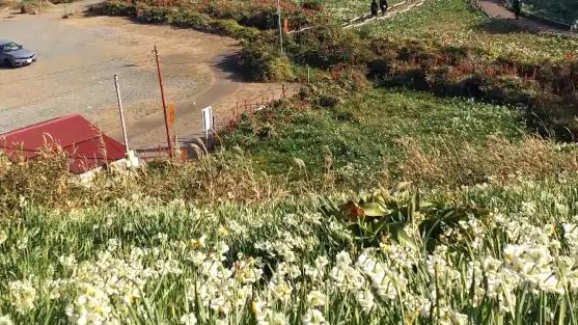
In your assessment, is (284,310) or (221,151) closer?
(284,310)

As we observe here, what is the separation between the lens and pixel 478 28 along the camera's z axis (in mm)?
33585

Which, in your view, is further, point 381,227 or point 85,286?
point 381,227

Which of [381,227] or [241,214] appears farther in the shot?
[241,214]

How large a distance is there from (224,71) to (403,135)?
11.1 m

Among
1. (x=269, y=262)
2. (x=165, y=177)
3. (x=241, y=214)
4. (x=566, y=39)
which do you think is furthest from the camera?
(x=566, y=39)

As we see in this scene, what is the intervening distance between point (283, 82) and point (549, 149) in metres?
15.0

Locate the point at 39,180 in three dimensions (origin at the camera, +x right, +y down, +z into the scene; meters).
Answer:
(-2.91, 0.19, 10.25)

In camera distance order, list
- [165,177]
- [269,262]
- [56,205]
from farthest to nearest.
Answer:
[165,177]
[56,205]
[269,262]

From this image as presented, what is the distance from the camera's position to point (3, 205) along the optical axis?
377 inches

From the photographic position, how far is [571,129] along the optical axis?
70.1 ft

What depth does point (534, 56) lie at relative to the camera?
27323 mm

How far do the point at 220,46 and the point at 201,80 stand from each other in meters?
4.80

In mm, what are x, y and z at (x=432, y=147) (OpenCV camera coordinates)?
(3176, -322, 18501)

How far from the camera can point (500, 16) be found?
35330 millimetres

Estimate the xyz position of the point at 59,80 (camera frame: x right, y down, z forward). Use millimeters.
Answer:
(-8207, -2986, 31115)

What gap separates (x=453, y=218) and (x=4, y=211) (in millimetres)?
5132

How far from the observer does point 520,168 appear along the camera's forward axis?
41.2 ft

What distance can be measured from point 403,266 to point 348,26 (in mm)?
31972

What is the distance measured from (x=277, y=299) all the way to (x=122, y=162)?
1071 centimetres

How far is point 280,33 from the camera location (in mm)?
31676

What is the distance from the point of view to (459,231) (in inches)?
229

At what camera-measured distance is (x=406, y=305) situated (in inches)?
118
